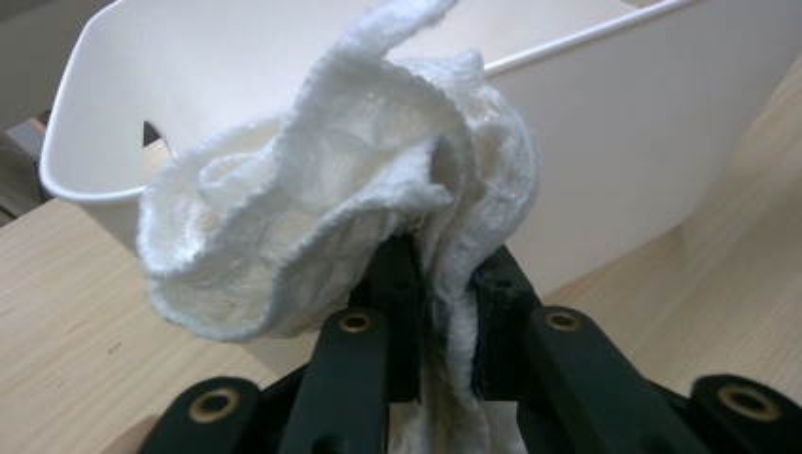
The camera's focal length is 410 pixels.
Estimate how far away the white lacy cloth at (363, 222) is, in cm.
8.1
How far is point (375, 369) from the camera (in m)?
0.060
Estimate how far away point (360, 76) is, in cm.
7.3
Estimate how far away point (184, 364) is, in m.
0.235
